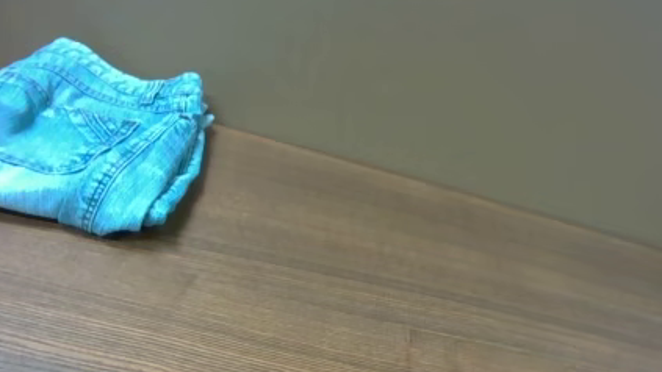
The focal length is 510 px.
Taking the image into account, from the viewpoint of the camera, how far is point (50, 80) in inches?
19.91

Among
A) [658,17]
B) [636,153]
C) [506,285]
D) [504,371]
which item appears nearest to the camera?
[504,371]

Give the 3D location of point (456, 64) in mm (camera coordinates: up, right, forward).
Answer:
(129, 135, 545)

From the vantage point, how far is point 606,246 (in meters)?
0.599

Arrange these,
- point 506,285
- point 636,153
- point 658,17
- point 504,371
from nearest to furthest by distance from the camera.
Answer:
point 504,371 → point 506,285 → point 658,17 → point 636,153

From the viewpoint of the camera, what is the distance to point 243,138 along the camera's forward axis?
23.27 inches

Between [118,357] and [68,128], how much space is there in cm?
24.9

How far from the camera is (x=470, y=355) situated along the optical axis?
36.7 cm

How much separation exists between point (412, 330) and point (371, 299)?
42 mm

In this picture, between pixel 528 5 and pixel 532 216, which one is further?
pixel 532 216

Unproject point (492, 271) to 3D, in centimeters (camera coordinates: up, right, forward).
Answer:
(-8.3, 15.8, 48.0)

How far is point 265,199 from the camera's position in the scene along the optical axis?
492 millimetres

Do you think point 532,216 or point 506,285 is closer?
point 506,285

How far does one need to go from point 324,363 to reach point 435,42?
358 millimetres

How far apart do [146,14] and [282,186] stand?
9.06 inches

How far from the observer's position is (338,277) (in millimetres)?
414

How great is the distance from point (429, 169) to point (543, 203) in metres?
0.152

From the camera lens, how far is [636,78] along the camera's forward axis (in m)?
0.529

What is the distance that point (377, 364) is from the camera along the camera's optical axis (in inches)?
13.31

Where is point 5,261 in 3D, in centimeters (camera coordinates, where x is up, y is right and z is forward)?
(-5.0, -20.8, 34.2)

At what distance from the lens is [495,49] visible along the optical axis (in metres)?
0.533

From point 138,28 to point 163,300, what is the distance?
1.110ft
